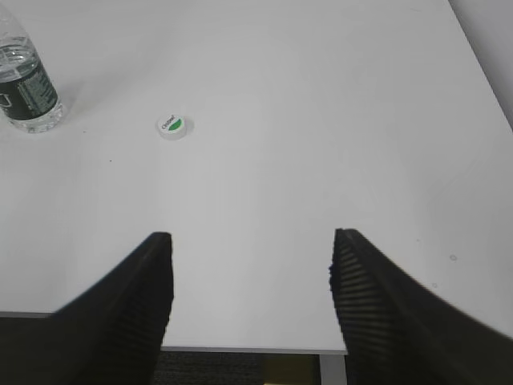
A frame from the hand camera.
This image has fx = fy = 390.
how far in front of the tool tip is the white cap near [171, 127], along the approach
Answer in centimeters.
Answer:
33.3 cm
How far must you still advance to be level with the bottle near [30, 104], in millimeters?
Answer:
304 mm
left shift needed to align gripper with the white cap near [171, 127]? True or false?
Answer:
true
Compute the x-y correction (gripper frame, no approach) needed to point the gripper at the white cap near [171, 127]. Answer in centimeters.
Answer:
left by 8.8 cm / down by 6.0 cm
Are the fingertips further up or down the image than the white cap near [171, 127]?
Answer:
down
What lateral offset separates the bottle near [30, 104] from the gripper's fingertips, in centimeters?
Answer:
left by 22.2 cm
